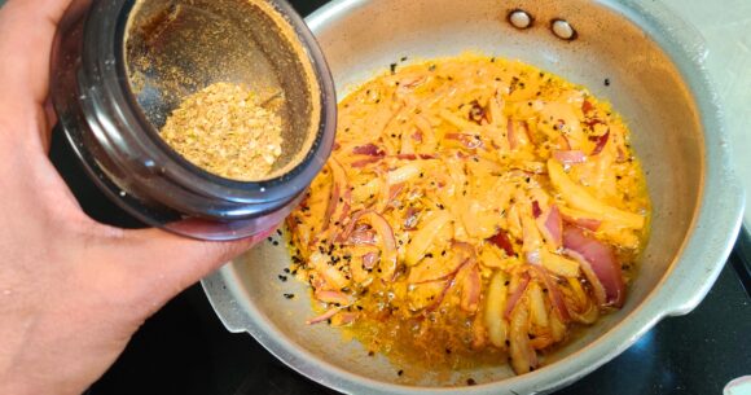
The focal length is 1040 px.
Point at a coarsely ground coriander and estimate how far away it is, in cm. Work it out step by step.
Location: (225, 132)
Endpoints: (170, 115), (280, 150)
Apparent size = sqrt((280 - 170)^2 + (150 - 115)^2) = 115 px
True size ≈ 4.3 cm
Depth = focal length * true size / apparent size = 1040 * 4.3 / 115 = 38.9 cm
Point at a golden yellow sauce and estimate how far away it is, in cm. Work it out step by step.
Location: (471, 214)
Endpoints: (295, 253), (642, 175)
Apparent size = sqrt((642 - 295)^2 + (253 - 175)^2) = 356 px
True size ≈ 15.6 cm
Depth = focal length * true size / apparent size = 1040 * 15.6 / 356 = 45.6 cm
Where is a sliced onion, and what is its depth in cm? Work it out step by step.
Location: (597, 263)
Endpoints: (569, 227), (623, 301)
Apparent size = sqrt((623 - 569)^2 + (301 - 227)^2) = 92 px
True size ≈ 3.9 cm
Depth = focal length * true size / apparent size = 1040 * 3.9 / 92 = 44.1 cm
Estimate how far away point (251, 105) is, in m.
0.40
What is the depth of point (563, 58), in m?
0.51
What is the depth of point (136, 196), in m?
0.35
